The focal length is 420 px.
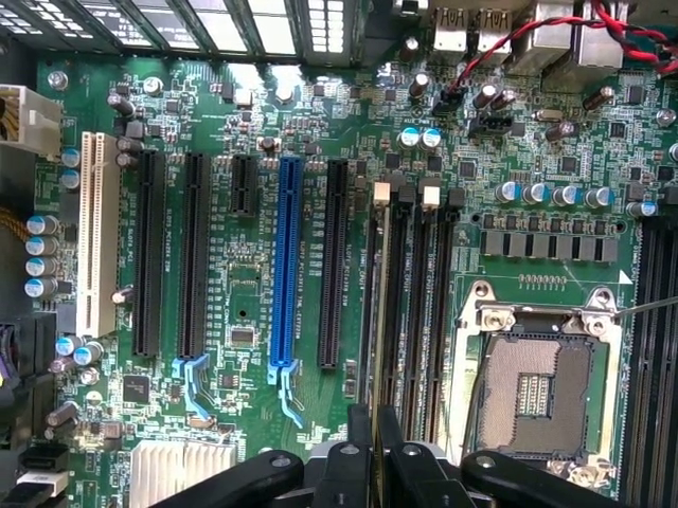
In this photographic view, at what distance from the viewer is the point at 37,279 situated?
18.0 cm

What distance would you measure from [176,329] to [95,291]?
0.037 meters

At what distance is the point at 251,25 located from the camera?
15.5 centimetres

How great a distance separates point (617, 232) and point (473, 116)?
0.085 m

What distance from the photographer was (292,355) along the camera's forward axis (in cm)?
19.1

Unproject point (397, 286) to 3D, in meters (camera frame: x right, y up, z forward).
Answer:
(0.027, -0.012, 0.189)

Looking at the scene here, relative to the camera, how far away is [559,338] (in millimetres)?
190

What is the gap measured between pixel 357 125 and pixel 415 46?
0.040 metres

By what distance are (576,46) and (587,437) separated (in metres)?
0.170

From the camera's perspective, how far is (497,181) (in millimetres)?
188

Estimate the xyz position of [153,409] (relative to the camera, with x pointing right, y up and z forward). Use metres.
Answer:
(-0.086, -0.069, 0.191)

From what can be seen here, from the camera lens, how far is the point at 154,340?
18.6 centimetres

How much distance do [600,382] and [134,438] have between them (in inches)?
8.59

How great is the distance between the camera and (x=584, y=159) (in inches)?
7.38

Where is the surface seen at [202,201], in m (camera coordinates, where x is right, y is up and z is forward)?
(-0.060, 0.025, 0.183)

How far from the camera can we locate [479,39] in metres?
0.170

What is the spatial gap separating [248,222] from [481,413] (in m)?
0.138

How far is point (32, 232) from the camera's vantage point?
0.178 metres
